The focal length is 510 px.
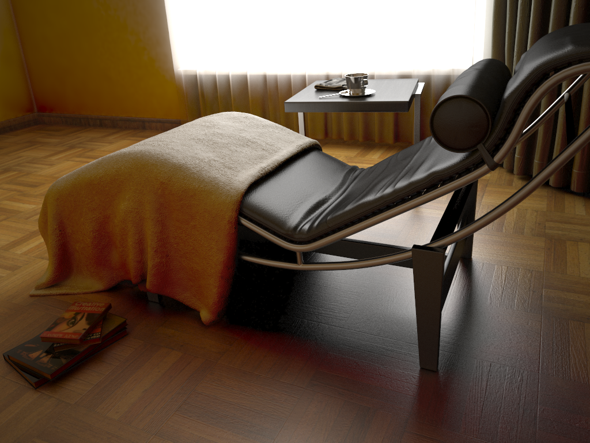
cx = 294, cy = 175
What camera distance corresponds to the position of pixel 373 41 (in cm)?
297

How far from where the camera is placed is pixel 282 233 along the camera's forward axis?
1.40 meters

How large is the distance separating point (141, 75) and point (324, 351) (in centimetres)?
307

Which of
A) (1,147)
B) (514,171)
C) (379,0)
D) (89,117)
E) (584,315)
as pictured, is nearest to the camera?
(584,315)

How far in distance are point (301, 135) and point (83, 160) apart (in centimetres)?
204

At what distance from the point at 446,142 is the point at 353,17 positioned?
203 centimetres

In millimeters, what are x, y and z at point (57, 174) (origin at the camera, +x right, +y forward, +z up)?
(-1440, 3091, 7)

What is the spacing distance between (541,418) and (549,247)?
0.85 meters

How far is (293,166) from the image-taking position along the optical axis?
5.62 feet

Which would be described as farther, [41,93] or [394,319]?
[41,93]

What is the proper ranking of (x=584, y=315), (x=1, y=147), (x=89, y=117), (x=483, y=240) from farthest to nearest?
1. (x=89, y=117)
2. (x=1, y=147)
3. (x=483, y=240)
4. (x=584, y=315)

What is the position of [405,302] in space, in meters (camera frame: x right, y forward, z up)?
(0.34, 1.58, -0.39)

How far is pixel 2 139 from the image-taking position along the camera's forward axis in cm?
409

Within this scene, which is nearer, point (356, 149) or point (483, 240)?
point (483, 240)

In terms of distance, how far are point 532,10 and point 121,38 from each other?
289 centimetres

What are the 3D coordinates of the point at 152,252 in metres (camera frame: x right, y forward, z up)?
(-0.43, 1.55, -0.23)

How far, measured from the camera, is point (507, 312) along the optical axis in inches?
59.2

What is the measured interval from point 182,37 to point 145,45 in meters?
0.45

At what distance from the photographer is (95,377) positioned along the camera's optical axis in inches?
53.5

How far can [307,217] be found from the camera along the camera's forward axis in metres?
1.47

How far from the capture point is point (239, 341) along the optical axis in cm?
146

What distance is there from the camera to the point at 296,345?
4.68 feet

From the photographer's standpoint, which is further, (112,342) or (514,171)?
(514,171)
